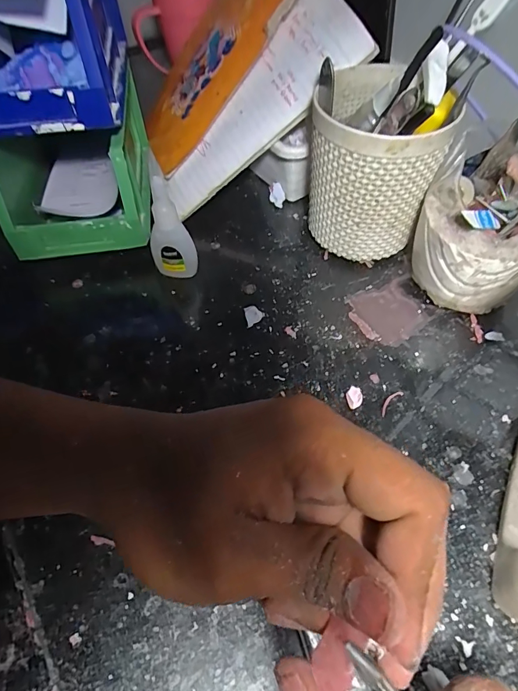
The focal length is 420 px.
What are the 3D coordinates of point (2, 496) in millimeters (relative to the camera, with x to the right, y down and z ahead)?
(-111, 65, 181)

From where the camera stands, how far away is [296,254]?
353 millimetres

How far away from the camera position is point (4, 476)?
0.18 meters

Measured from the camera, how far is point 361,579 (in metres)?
0.13

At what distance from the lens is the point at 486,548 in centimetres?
22.5

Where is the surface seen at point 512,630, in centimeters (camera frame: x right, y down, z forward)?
(12.4, 14.0, 20.5)

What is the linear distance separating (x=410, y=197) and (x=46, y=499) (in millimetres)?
282

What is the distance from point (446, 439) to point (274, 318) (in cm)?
14.3

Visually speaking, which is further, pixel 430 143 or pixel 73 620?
pixel 430 143

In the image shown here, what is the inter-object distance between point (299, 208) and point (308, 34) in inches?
5.10

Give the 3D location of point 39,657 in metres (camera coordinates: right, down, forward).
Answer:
(-0.108, 0.153, 0.205)

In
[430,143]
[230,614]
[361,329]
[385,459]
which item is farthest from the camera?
[361,329]

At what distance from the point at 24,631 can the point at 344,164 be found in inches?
12.70

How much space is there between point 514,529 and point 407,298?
0.556 feet

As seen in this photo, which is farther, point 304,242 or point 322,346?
point 304,242

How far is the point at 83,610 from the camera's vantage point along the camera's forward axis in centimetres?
21.3

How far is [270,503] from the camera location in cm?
13.6

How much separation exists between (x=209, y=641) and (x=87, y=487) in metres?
0.11

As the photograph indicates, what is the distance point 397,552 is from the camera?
0.414 feet

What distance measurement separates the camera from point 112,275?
343 mm

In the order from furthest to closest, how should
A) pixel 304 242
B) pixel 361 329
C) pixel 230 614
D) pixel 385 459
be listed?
pixel 304 242 → pixel 361 329 → pixel 230 614 → pixel 385 459

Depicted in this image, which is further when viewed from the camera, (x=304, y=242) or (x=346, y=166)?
(x=304, y=242)

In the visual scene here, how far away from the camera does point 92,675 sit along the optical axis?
7.81 inches
